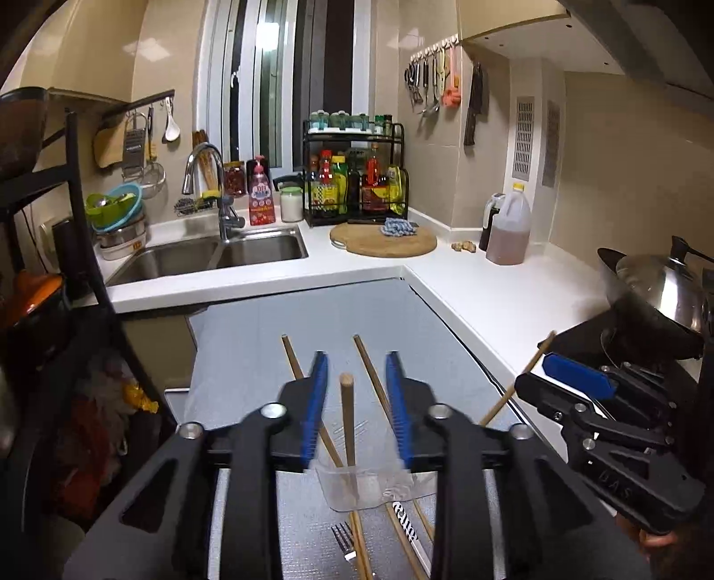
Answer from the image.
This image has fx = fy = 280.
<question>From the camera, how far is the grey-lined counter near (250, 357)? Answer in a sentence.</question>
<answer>The depth of the grey-lined counter near (250, 357) is 0.464 meters.</answer>
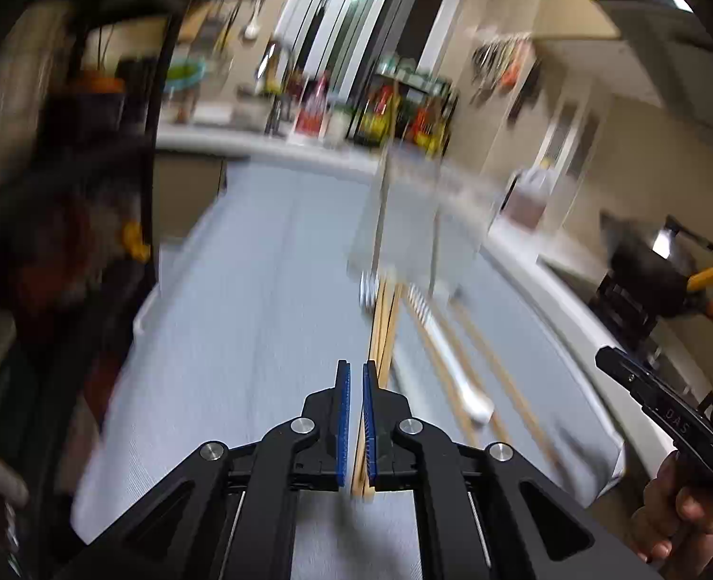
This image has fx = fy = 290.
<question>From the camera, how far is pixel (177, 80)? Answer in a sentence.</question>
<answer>The depth of pixel (177, 80) is 0.719 meters.</answer>
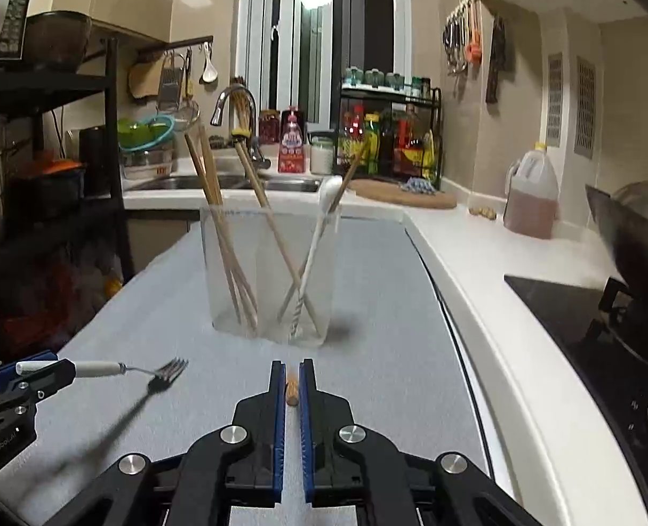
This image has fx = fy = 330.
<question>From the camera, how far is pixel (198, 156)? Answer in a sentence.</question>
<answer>The depth of pixel (198, 156) is 0.328 meters.</answer>
